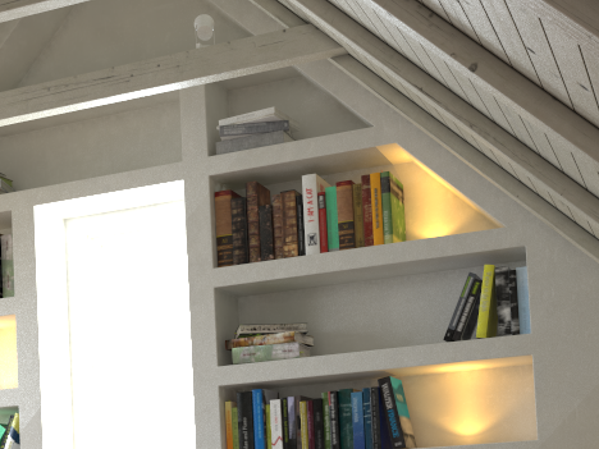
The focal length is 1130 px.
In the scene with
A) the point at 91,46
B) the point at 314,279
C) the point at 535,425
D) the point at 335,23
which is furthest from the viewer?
the point at 91,46

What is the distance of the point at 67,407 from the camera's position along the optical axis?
411 centimetres

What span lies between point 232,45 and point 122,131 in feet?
3.51

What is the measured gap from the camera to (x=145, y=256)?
4.35 meters

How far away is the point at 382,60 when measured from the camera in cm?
258

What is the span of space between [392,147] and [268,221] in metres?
0.47

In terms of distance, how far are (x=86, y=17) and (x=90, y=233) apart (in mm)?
808

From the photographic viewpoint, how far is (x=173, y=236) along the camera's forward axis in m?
4.26

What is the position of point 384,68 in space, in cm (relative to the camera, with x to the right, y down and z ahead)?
(19, -33, 261)

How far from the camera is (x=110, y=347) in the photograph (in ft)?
14.0

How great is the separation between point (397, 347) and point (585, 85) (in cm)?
224

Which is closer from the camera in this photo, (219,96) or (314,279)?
(314,279)

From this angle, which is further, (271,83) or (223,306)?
(271,83)

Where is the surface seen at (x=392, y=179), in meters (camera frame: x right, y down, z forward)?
(0.30, -0.14, 3.74)

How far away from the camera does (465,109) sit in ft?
8.15

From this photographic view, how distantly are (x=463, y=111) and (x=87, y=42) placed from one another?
91.0 inches

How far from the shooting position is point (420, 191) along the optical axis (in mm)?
3849

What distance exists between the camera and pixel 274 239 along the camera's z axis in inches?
151

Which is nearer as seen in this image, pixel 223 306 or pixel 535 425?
pixel 535 425

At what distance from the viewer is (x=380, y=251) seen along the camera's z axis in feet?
11.9

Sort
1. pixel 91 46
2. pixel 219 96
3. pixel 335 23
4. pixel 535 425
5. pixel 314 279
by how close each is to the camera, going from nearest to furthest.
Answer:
1. pixel 335 23
2. pixel 535 425
3. pixel 314 279
4. pixel 219 96
5. pixel 91 46

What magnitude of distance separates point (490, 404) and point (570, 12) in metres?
2.56

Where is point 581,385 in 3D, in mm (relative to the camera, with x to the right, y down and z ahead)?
(834, 471, 3317)
